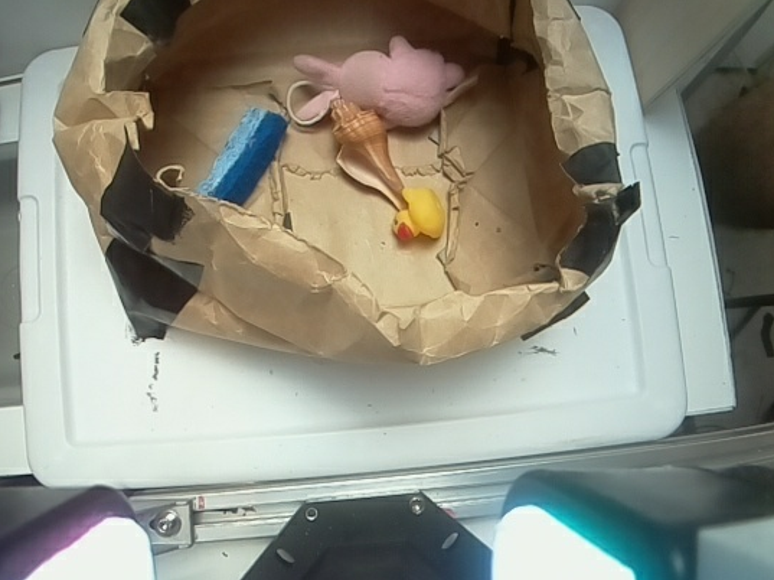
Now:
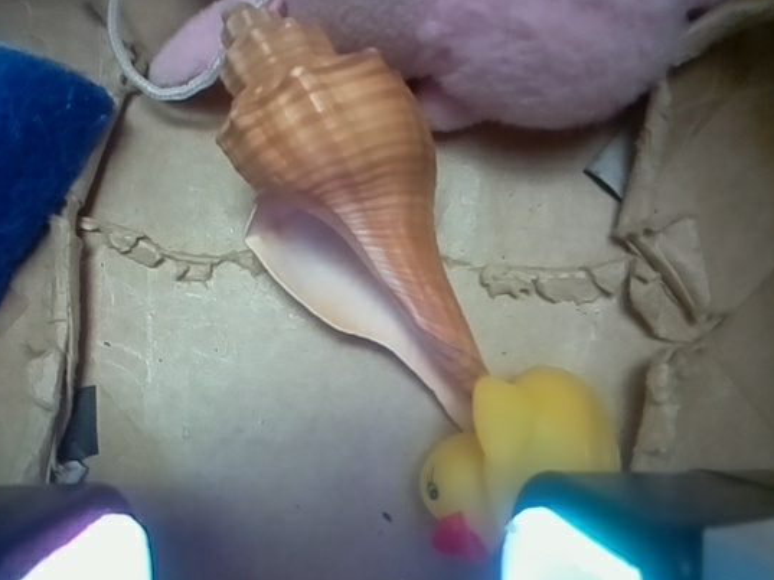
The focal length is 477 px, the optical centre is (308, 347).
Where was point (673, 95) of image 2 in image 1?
[446, 114]
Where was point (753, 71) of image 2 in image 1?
[478, 100]
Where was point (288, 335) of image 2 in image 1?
[348, 191]
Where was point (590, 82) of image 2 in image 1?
[421, 114]
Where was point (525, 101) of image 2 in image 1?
[406, 120]
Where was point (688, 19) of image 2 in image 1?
[447, 91]
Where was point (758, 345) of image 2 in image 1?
[484, 180]
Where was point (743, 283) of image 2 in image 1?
[477, 163]
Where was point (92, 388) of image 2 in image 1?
[289, 213]
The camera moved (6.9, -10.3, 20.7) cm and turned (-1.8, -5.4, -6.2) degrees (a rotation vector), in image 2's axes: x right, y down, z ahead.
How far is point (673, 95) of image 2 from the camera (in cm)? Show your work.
In image 1: (446, 114)
Lens distortion: too large to triangulate
Estimated depth: about 7.9 cm
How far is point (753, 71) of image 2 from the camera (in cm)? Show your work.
In image 1: (478, 100)
Lens distortion: too large to triangulate
Estimated depth: about 8.2 cm
